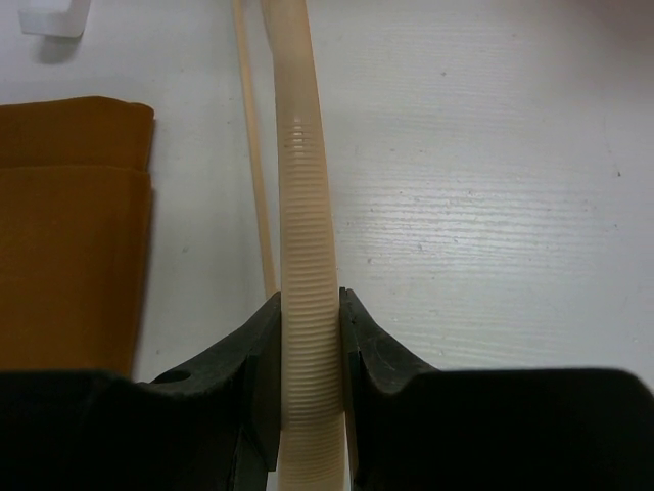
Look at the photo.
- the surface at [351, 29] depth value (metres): 0.281
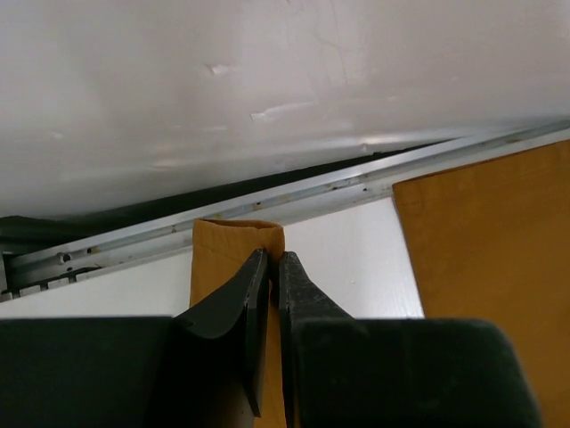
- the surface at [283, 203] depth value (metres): 0.344
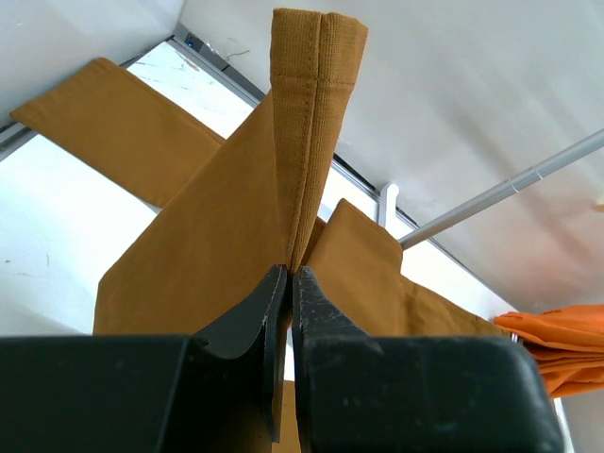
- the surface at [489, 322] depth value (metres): 0.771
